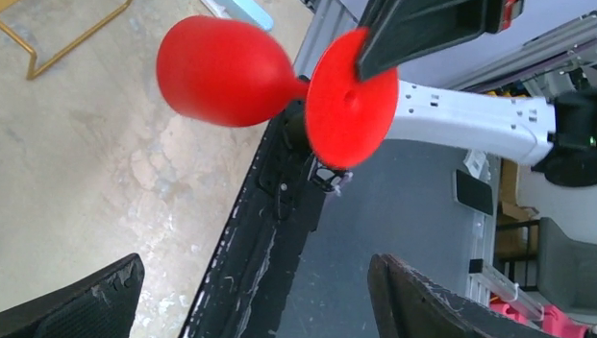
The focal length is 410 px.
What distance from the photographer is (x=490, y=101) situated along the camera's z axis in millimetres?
456

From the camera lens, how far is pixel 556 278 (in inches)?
80.40

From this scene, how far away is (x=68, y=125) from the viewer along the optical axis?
40.7 cm

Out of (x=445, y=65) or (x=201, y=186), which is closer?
(x=201, y=186)

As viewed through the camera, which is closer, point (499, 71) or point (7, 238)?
point (7, 238)

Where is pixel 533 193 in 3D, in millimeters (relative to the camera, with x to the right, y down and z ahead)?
(1478, 157, 2631)

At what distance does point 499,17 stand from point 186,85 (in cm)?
19.8

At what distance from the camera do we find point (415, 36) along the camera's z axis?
0.768 feet

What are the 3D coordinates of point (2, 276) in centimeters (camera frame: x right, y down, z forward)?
(-25.5, 9.2, 33.9)

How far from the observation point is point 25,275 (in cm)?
35.0

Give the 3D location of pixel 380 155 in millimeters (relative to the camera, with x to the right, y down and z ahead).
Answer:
(138, -23, 709)

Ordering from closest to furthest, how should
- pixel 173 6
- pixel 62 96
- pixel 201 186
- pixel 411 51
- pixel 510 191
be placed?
pixel 411 51
pixel 62 96
pixel 201 186
pixel 173 6
pixel 510 191

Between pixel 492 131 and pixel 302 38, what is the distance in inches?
13.49

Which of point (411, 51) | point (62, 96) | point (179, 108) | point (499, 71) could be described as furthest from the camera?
point (499, 71)

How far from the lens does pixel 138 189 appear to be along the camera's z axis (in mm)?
436

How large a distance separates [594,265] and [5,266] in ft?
8.37

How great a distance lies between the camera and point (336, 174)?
619 millimetres

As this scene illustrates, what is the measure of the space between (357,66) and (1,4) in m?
0.32

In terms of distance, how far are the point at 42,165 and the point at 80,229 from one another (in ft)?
0.23

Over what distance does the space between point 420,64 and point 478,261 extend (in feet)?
1.30

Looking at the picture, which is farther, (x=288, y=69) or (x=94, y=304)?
(x=288, y=69)

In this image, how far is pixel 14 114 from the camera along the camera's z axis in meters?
0.38

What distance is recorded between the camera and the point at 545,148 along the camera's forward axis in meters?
0.43
